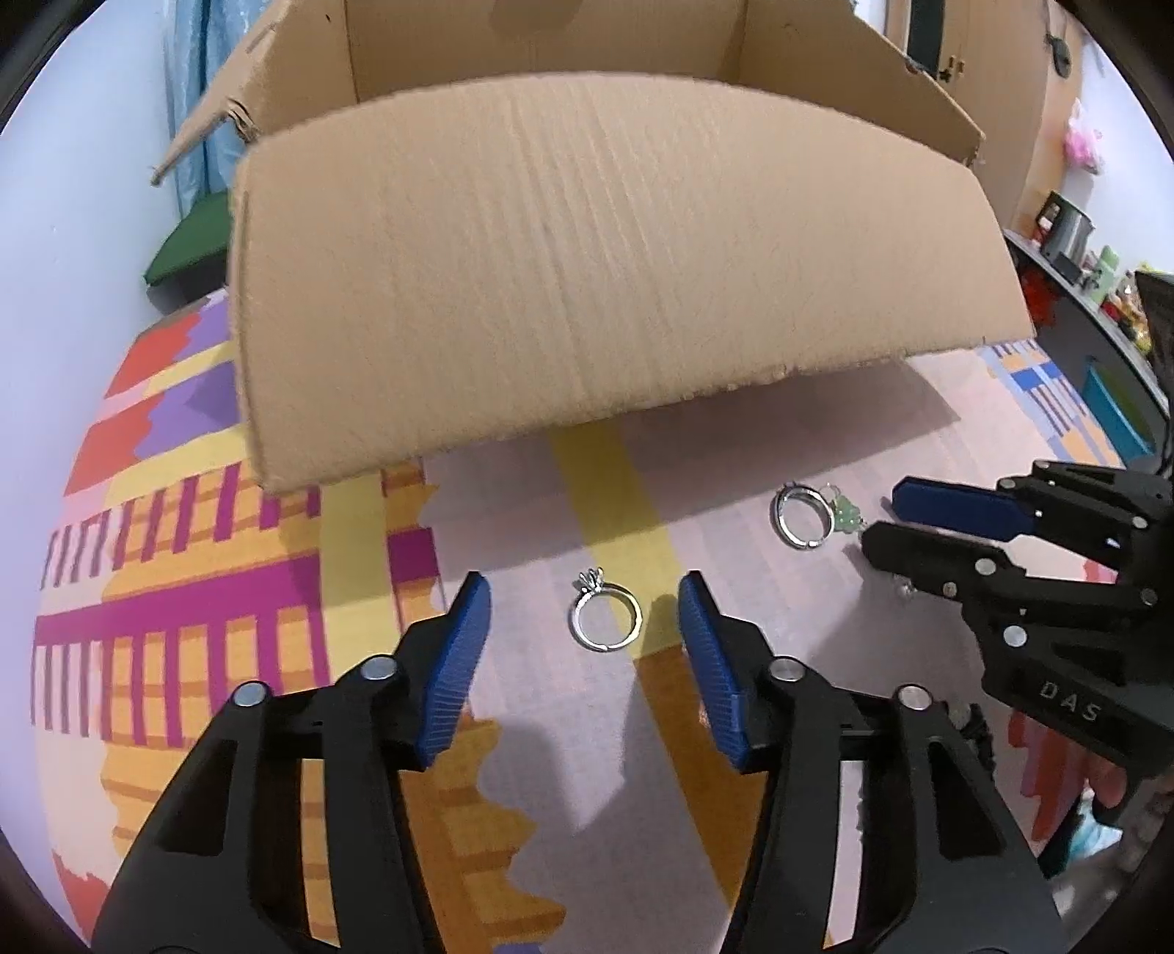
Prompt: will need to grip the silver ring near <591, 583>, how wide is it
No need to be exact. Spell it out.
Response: two centimetres

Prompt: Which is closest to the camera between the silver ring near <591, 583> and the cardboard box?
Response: the cardboard box

